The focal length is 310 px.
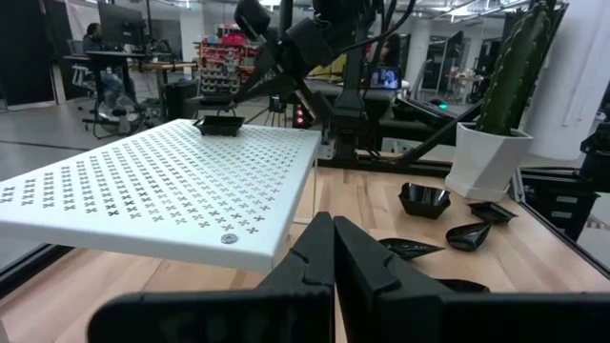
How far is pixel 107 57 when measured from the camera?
10.894 feet

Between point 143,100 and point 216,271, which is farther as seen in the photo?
point 143,100

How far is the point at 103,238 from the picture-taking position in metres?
0.18

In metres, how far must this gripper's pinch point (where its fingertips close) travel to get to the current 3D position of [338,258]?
0.03

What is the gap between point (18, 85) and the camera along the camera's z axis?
359.9 centimetres

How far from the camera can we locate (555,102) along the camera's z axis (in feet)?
11.09

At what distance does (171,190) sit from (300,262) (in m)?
0.20

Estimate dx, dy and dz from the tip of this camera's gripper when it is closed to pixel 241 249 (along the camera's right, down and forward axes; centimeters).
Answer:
(-4.8, 2.3, 6.5)

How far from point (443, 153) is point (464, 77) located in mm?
3386

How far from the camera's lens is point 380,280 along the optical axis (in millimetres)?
62

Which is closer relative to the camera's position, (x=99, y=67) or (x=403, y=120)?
(x=403, y=120)

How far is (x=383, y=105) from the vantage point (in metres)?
1.06

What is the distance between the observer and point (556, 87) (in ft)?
11.00

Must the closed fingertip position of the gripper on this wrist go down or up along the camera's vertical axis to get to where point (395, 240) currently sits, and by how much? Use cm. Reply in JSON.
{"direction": "down", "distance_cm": 7.8}

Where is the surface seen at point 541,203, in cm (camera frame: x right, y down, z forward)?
(56.8, 7.0, 74.1)

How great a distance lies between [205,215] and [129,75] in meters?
3.99

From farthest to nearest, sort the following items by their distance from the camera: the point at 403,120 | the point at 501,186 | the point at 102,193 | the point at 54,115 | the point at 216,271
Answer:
the point at 54,115
the point at 403,120
the point at 501,186
the point at 216,271
the point at 102,193

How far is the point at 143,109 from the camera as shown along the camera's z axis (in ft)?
11.40

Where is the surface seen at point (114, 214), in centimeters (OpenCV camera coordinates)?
(-12.6, 2.6, 19.9)

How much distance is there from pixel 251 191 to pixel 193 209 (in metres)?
0.05

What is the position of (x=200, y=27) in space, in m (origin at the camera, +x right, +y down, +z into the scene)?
(-1.510, -2.078, 4.326)

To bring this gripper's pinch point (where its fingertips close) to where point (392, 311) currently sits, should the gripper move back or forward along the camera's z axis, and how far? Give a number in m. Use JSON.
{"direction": "back", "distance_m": 0.057}

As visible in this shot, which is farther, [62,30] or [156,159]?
[62,30]

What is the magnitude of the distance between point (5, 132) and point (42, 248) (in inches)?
146.36

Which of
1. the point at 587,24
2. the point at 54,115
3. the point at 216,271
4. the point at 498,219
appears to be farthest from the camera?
the point at 54,115

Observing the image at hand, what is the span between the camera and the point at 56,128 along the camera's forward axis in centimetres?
323.4

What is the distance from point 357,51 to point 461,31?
3.64 meters
